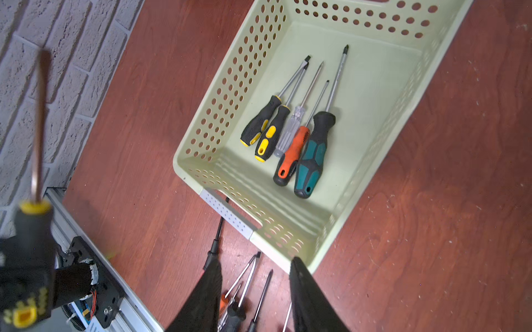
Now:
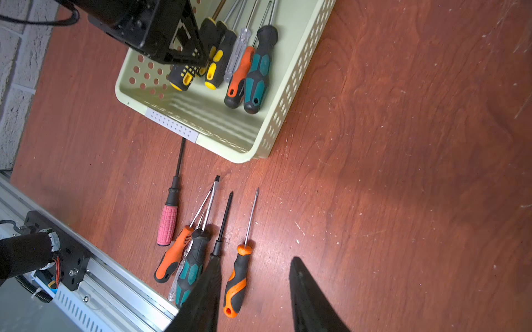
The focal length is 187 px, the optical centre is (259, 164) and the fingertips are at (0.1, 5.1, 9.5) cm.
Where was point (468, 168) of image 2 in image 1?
out of view
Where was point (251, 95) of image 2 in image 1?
[304, 183]
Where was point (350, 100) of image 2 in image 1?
[413, 203]
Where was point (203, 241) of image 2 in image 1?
[239, 320]
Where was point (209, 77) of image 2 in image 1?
[260, 152]
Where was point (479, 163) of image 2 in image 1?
out of view
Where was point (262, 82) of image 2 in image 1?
[317, 172]
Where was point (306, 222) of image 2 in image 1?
[352, 328]
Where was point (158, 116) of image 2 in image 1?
[212, 200]
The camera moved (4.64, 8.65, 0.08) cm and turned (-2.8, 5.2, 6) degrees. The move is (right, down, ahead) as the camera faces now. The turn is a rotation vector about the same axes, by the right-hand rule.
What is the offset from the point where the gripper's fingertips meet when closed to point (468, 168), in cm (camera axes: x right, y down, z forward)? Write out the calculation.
Same point in image 1: out of view, so can't triangulate
Depth by eye ≈ 19.1 cm
Right of the camera ≈ 21.5 cm
Down from the camera ≈ 0.5 cm
Offset = (right, down, depth) − fingertips = (21.5, 0.5, 19.1) − (0.1, 5.1, 9.5) = (21.4, -4.6, 9.6) cm
Is that point where the fingertips would close? no
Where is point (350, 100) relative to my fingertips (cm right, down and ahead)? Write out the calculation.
Same point in image 1: (413, 203)
Lens distortion: small, but non-square pixels can throw off triangulation
Depth by eye ≈ 22.9 cm
Right of the camera ≈ 11.3 cm
Down from the camera ≈ -7.3 cm
Offset = (right, down, depth) − fingertips = (11.3, -7.3, 22.9) − (0.1, 5.1, 9.5) = (11.2, -12.4, 13.4) cm
Is that point where the fingertips would close? no
